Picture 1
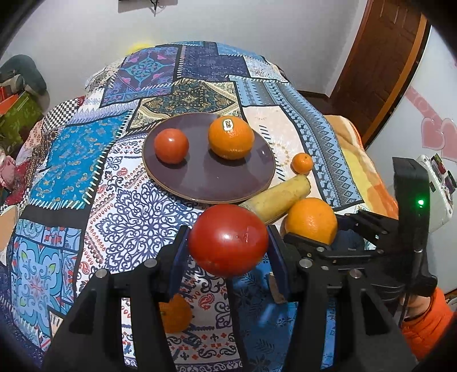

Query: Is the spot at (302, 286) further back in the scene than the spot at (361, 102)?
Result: nope
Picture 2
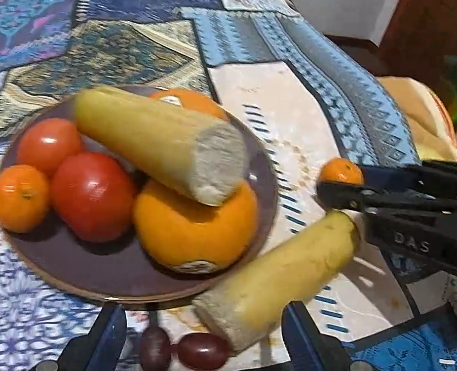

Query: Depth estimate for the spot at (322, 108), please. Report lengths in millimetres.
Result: 279 mm
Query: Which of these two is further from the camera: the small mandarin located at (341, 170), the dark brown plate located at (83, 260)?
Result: the small mandarin
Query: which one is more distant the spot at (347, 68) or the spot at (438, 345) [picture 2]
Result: the spot at (347, 68)
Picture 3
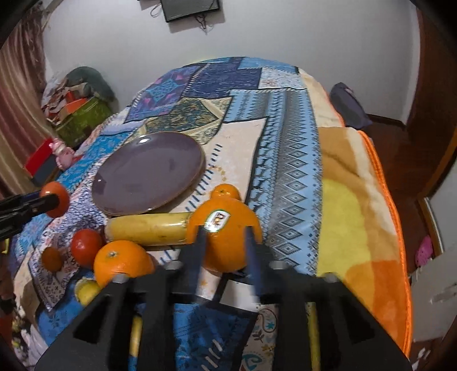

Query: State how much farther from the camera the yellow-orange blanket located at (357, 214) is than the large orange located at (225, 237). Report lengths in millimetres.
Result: 33 mm
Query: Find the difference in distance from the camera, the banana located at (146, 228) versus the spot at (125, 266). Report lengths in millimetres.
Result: 38 mm
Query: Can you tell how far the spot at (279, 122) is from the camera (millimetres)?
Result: 272 mm
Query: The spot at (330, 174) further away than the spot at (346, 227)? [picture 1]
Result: yep
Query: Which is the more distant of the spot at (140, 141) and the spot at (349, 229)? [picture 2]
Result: the spot at (349, 229)
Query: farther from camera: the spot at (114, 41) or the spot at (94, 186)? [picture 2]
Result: the spot at (114, 41)
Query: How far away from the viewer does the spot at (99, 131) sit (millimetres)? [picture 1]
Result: 281 mm
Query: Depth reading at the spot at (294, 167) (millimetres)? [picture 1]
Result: 267 mm
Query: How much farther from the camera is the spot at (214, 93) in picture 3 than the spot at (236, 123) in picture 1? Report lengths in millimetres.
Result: 186 mm
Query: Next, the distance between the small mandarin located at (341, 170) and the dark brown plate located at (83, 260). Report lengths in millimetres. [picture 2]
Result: 182 mm
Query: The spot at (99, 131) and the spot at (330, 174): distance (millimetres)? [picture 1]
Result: 458 mm
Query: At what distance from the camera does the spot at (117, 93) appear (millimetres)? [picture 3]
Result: 1274 mm
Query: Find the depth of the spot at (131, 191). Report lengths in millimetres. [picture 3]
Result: 243 mm
